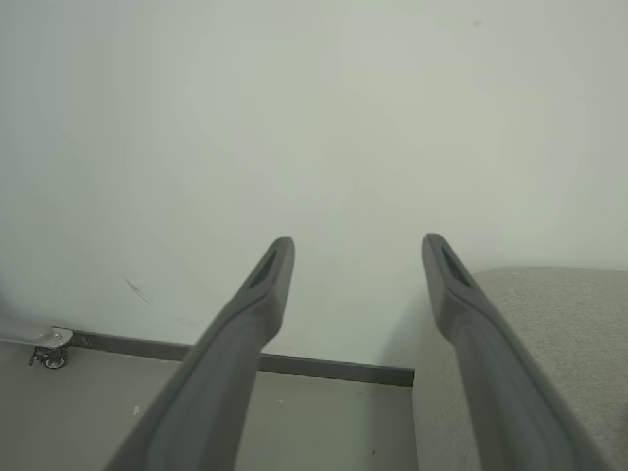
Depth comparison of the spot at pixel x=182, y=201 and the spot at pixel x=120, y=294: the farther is the spot at pixel x=120, y=294.
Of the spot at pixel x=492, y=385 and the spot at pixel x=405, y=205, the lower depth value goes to the spot at pixel x=492, y=385.
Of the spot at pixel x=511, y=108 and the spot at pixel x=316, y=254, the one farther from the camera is the spot at pixel x=316, y=254.
